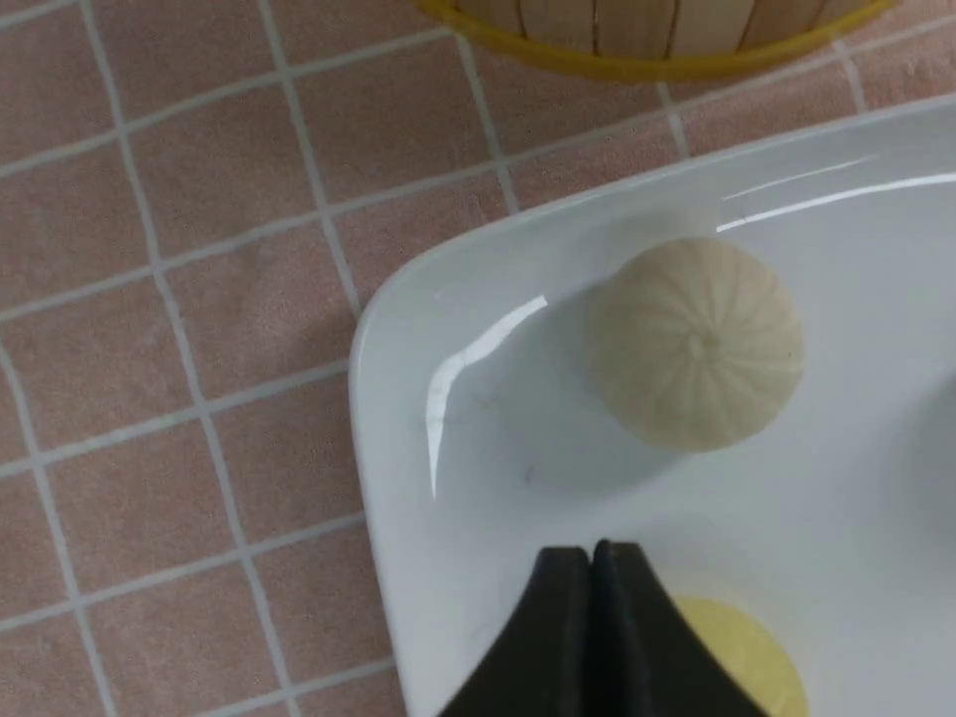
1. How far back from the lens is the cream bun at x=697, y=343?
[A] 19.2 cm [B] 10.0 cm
[A]
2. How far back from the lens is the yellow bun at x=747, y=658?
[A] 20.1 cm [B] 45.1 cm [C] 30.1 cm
[A]
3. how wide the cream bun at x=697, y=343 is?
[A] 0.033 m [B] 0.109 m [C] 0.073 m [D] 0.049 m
[D]
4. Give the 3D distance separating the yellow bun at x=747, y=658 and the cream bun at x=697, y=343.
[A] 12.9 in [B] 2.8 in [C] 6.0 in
[B]
